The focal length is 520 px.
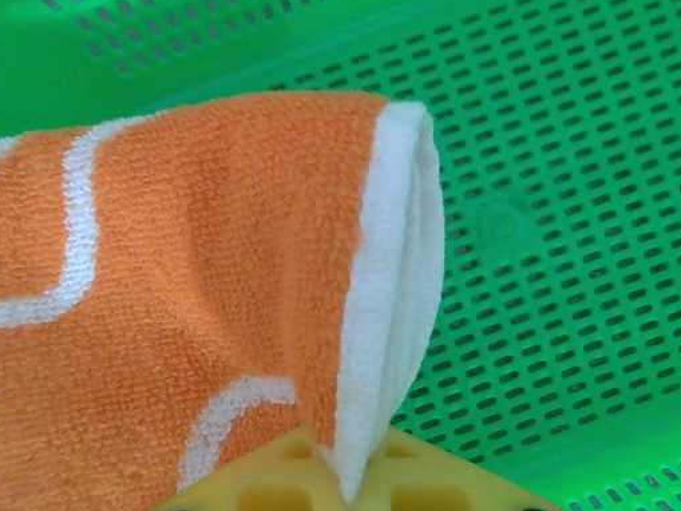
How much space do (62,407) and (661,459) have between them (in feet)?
0.642

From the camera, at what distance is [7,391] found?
11.9cm

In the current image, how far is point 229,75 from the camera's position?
0.204 metres

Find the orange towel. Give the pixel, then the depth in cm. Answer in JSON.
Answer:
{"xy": [162, 313], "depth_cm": 11.6}

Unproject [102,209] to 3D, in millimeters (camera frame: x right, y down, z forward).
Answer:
(-52, -10, 115)

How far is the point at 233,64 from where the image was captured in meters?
0.200

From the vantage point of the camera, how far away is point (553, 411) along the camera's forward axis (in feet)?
0.661

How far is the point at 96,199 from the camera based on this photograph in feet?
0.377

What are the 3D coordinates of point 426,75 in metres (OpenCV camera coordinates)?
(0.033, -0.070, 0.202)

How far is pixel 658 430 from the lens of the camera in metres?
0.196

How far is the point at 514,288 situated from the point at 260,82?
12.7 centimetres

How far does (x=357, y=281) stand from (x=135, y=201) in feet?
0.201

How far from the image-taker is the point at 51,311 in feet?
0.394

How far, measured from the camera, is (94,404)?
0.119 metres

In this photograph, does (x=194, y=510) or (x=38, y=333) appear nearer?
(x=194, y=510)

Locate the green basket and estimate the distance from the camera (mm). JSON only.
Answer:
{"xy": [562, 139], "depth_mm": 200}

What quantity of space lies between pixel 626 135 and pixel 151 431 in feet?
0.636

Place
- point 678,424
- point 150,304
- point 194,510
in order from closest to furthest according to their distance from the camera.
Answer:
point 194,510
point 150,304
point 678,424

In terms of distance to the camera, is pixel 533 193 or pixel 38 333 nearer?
pixel 38 333
